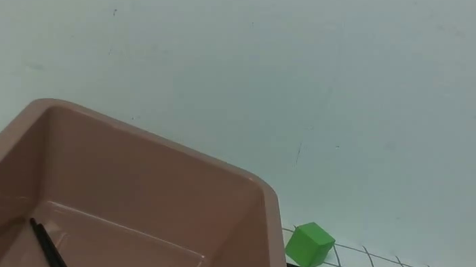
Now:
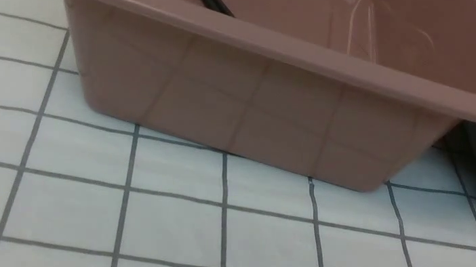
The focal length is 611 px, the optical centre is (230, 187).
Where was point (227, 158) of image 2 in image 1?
out of view
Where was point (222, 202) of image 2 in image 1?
out of view
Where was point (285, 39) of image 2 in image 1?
out of view
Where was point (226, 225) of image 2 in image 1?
out of view
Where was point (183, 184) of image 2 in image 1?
out of view
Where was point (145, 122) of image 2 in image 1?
out of view
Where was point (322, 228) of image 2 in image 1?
out of view
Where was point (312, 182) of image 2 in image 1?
out of view
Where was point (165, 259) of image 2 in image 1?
out of view
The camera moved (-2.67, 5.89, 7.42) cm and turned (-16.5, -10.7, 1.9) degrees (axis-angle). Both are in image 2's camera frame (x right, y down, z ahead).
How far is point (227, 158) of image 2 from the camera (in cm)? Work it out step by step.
In image 1: out of view, so can't triangulate
Estimated depth: about 32.5 cm
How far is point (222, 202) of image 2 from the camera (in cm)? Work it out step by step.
In image 1: out of view, so can't triangulate
Estimated depth: about 30.2 cm
